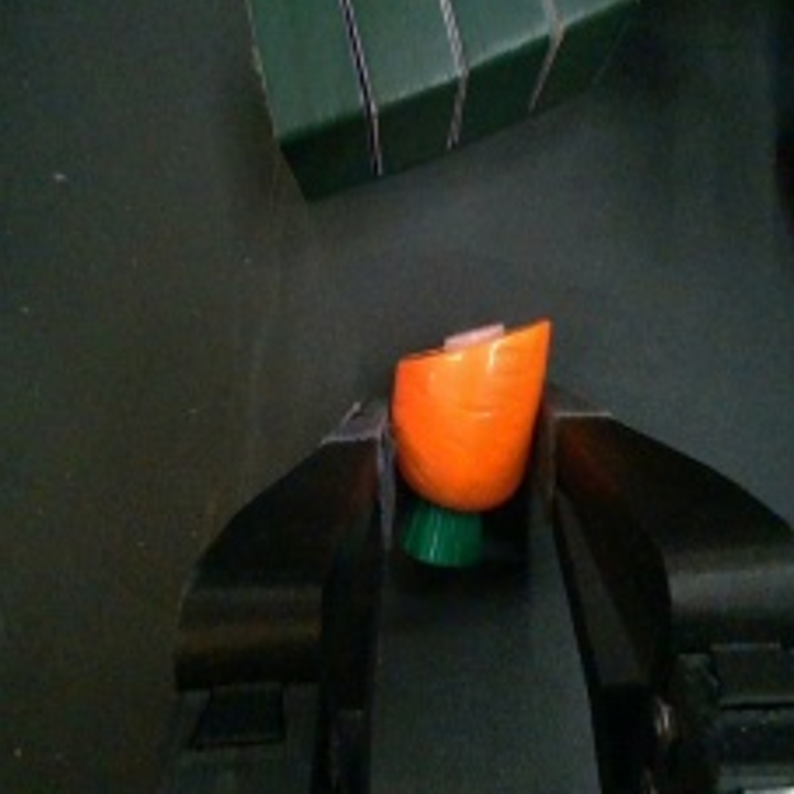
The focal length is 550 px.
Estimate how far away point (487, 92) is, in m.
0.145
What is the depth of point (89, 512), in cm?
15.2
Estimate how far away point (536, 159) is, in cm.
16.9
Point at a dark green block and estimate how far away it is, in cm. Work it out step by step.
Position in the image: (309, 68)
Edges: (260, 72), (352, 51)
Span in pixels = √((352 - 260)² + (72 - 51)²) = 94 px
Real span ≈ 2.2 cm
Depth = focal length × real span / span in pixels = 550 × 2.2 / 94 = 12.9 cm
